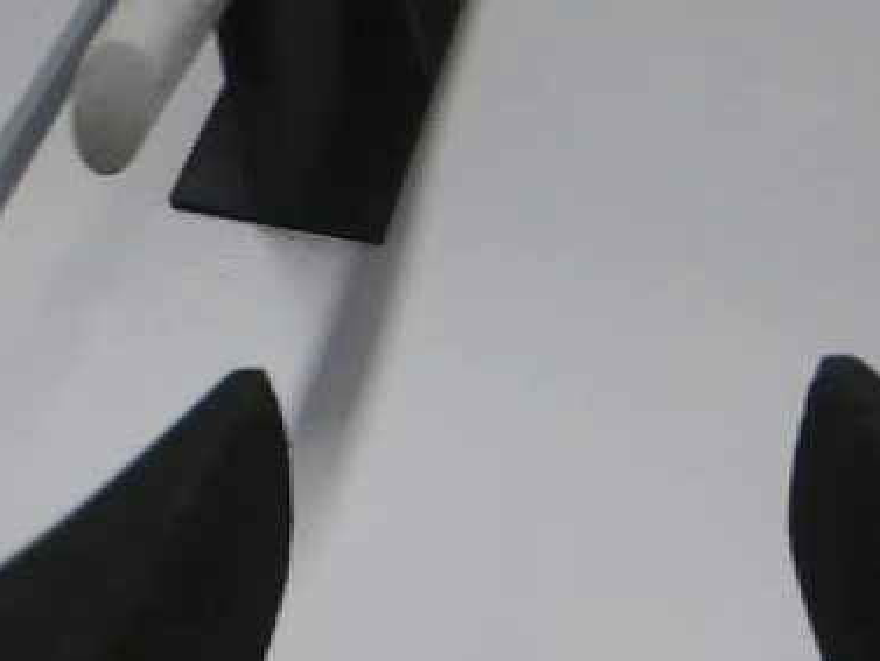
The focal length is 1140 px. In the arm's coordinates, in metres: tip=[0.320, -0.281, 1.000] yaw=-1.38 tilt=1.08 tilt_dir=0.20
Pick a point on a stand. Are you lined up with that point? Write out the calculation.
Stand: pixel (323, 26)
Going straight down, the gripper lands: below the picture
Error right in the picture ≈ -0.072 m
Error up in the picture ≈ 0.226 m
Picture right, in the arm's axes = (cos(yaw), sin(yaw)) = (cos(-1.38), sin(-1.38)) = (0.190, -0.982)
Picture up, in the arm's axes = (-sin(yaw), cos(yaw)) = (0.982, 0.190)
Move = error right × picture right + error up × picture up = -0.072 × (0.190, -0.982) + 0.226 × (0.982, 0.190) = (0.208, 0.114) m
Goal = tip + move = (0.320, -0.281) + (0.208, 0.114) = (0.528, -0.167) m
Length of the move = √(0.208² + 0.114²) = 0.237 m
Lined up (within 0.02 m)? 0.237 ≥ 0.02, so no
